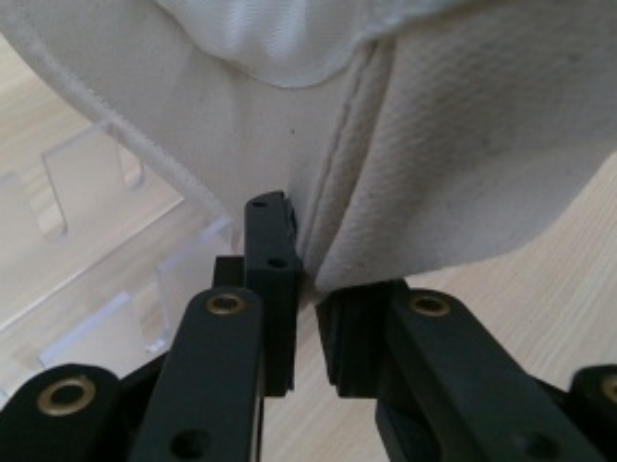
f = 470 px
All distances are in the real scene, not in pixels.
straight-line distance the spot at (591,282) to the spot at (517,367) ... 198 mm
the spot at (443,184) camera range ... 72 mm
real distance the spot at (153,327) to the spot at (27,90) ... 211 mm
closest between the spot at (144,59) and the spot at (517,367) ... The spot at (517,367)
depth offset the spot at (27,90) relative to the spot at (153,327) ... 126 mm
the spot at (443,184) / the spot at (144,59) distance ... 130 mm
depth at the spot at (591,282) ... 234 mm
camera-to-spot at (38,188) distance ... 169 mm
